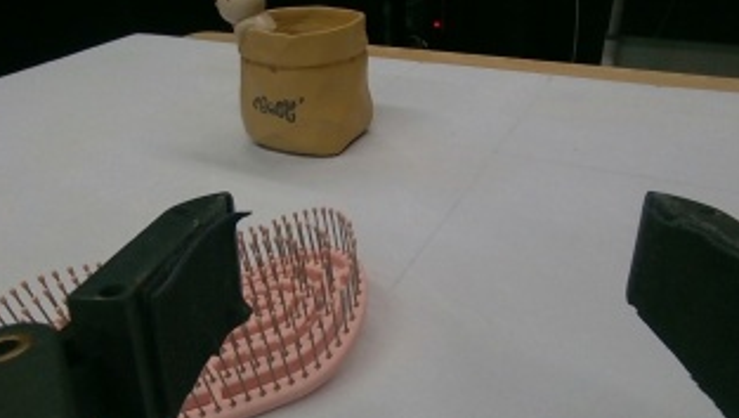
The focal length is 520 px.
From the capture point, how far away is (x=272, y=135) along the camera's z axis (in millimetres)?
323

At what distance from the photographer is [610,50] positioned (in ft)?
5.060

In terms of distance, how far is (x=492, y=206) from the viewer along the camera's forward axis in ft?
0.851

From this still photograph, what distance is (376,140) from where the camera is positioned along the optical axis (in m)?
0.336

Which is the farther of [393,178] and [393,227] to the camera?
[393,178]

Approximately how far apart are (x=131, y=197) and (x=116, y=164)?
53mm

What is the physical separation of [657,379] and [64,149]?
378 millimetres

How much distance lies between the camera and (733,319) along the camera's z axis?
0.238 ft

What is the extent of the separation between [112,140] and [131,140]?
15 millimetres

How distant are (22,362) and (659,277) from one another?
0.095m

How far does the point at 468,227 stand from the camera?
0.246 metres

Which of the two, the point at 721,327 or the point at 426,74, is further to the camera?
the point at 426,74

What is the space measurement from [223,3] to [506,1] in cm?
155.2

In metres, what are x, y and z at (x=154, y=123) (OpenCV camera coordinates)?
(-0.160, -0.064, 0.391)

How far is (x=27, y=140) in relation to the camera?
1.256 feet

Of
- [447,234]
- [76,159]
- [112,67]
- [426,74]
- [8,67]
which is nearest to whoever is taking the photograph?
[447,234]

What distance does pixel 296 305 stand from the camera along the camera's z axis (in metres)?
0.198

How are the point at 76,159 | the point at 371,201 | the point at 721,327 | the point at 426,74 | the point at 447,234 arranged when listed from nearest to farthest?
the point at 721,327
the point at 447,234
the point at 371,201
the point at 76,159
the point at 426,74

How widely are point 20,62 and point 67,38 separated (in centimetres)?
13.3

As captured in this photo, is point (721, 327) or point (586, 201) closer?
point (721, 327)

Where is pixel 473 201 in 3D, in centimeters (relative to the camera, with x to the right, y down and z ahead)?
(5.4, -0.4, 26.5)

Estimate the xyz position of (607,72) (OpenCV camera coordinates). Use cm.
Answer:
(22.2, -12.8, 46.6)

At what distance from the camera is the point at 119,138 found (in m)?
0.373
